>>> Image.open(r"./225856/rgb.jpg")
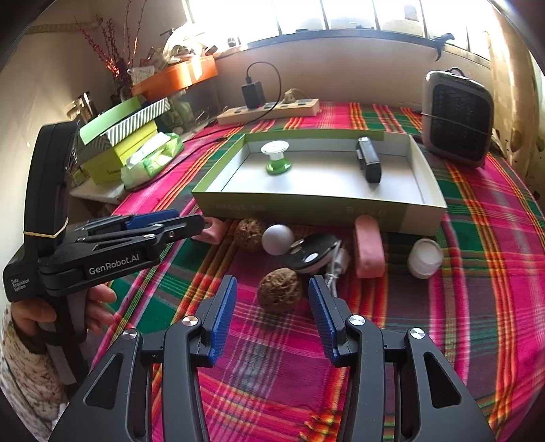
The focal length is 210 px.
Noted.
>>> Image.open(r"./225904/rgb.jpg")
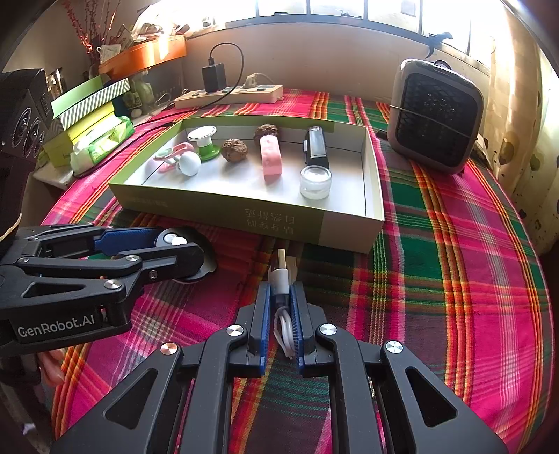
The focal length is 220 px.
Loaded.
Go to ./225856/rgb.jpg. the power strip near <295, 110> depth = 15.9 in.
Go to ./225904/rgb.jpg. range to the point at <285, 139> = 9.4 in.
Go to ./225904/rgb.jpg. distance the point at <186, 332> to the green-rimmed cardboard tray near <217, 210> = 3.3 in.
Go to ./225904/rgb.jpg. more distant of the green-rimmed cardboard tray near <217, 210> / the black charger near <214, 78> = The black charger.
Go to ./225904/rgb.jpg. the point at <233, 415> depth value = 3.2 in.
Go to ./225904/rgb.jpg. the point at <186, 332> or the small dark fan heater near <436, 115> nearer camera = The point at <186, 332>.
